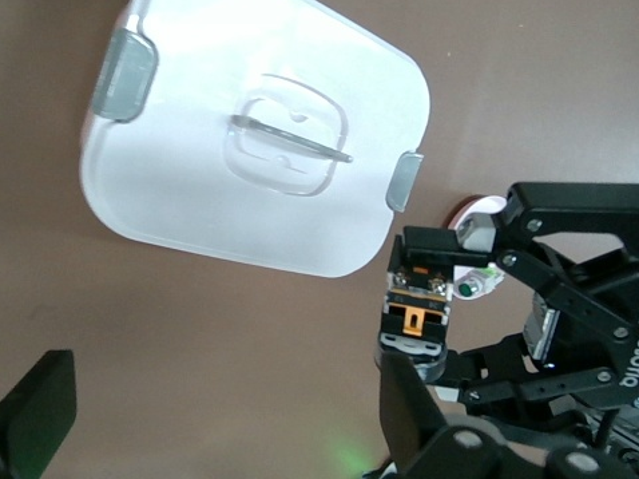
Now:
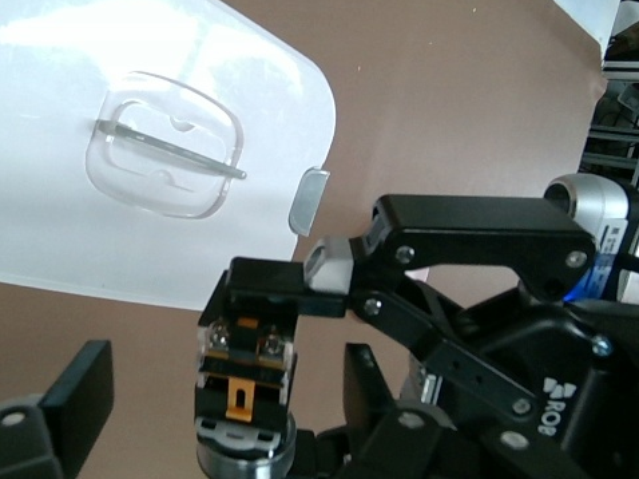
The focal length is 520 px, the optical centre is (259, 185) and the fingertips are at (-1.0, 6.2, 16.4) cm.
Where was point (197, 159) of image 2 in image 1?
[311, 146]
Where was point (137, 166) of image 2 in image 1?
[261, 152]
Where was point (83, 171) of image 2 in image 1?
[221, 158]
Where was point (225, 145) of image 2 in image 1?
[332, 133]
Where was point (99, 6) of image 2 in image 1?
[237, 22]
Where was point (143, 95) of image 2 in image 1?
[267, 93]
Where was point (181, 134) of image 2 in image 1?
[297, 125]
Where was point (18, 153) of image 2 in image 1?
[174, 143]
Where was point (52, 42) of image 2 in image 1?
[201, 54]
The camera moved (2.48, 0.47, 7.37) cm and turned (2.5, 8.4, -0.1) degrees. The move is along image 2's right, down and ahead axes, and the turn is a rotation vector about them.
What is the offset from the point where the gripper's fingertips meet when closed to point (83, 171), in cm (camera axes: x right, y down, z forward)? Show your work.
In image 1: (221, 158)
Lens distortion: small
Without the rotation = (221, 158) rotated by (-2.5, -8.4, 0.1) degrees = (143, 180)
Parallax in x = 143 - 83 = 60 px
Pixels from centre = 143 - 259 = -116 px
Depth = (focal length * move right - pixels from centre * move ahead) / parallax = (520 * 2.48 - (-116) * 7.37) / 60 = (1289.6 - (-854.92)) / 60 = 2144.52 / 60 = 35.7 cm
Right of the camera = (x - centre x) * depth / focal length = (83 - 259) * 35.7 / 520 = -12.1 cm
Down from the camera = (y - centre y) * depth / focal length = (171 - 185) * 35.7 / 520 = -1.0 cm
From the fingertips = (right, down, depth) - fingertips = (-12.1, -1.0, 35.7) - (-1.0, 6.2, 16.4) = (-11.1, -7.2, 19.3) cm
Between the fingers? no
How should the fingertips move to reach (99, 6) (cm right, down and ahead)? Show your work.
In image 1: (237, 22)
Lens distortion: small
Without the rotation = (237, 22) rotated by (-2.5, -8.4, 0.1) degrees = (161, 44)
Parallax in x = 161 - 99 = 62 px
Pixels from centre = 161 - 259 = -98 px
Depth = (focal length * move right - pixels from centre * move ahead) / parallax = (520 * 2.48 - (-98) * 7.37) / 62 = (1289.6 - (-722.26)) / 62 = 2011.86 / 62 = 32.4 cm
Right of the camera = (x - centre x) * depth / focal length = (99 - 259) * 32.4 / 520 = -10.0 cm
Down from the camera = (y - centre y) * depth / focal length = (6 - 185) * 32.4 / 520 = -11.2 cm
From the fingertips = (right, down, depth) - fingertips = (-10.0, -11.2, 32.4) - (-1.0, 6.2, 16.4) = (-9.0, -17.4, 16.0) cm
Between the fingers? no
